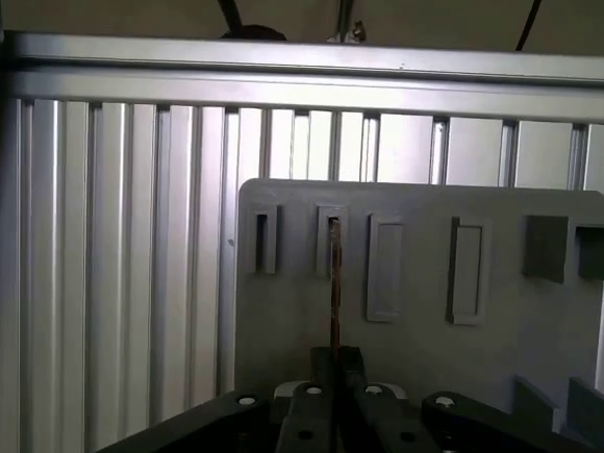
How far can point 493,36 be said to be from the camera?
106.3 centimetres

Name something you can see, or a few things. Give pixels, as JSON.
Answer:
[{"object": "ram", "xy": [335, 284]}]

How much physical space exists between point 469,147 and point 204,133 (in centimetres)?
15.1

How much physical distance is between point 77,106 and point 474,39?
108.8cm

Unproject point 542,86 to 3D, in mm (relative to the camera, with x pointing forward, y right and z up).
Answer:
(234, 137, 79)

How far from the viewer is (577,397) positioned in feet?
0.739

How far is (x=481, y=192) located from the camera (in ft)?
0.746

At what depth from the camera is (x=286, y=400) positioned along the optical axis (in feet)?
0.392

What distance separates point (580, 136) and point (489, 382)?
0.151 meters

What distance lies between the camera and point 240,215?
9.13 inches

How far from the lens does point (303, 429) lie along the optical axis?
9.4cm

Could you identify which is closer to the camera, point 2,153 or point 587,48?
point 2,153

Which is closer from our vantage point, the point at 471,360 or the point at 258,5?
the point at 471,360

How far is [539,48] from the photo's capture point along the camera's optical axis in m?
1.063

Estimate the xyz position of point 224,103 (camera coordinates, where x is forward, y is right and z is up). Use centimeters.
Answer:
(23.7, -4.4, 7.0)

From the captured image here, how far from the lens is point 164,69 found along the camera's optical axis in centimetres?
23.9

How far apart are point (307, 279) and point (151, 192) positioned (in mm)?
104

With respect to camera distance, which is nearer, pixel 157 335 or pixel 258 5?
pixel 157 335
